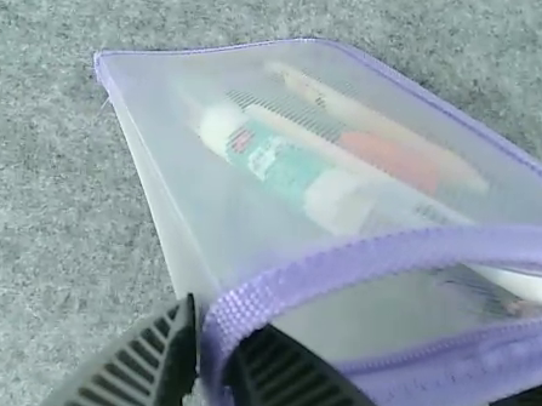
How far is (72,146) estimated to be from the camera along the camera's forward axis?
0.913 ft

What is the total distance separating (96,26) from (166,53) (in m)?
0.039

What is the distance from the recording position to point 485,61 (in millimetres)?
312

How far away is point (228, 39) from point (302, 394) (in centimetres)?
23.4

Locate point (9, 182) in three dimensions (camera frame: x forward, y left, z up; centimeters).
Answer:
(27.2, 13.3, 1.1)

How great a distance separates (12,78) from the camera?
10.93 inches

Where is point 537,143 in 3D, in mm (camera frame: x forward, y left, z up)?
(311, -146, 32)

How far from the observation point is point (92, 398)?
0.305 ft

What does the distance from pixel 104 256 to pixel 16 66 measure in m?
0.108

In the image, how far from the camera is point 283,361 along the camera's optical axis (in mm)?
106

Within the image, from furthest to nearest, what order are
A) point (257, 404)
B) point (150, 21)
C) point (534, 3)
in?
point (534, 3) → point (150, 21) → point (257, 404)

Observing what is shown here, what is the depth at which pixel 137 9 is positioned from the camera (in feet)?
0.951

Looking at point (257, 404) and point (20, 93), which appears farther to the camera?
point (20, 93)

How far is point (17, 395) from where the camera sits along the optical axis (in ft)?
0.860

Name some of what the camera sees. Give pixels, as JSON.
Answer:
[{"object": "white tube", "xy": [280, 164]}, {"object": "slim orange-and-cream pen", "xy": [389, 150]}]

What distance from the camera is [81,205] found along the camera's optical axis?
27.6cm

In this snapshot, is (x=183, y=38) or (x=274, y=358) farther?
(x=183, y=38)

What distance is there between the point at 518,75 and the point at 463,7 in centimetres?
4.8
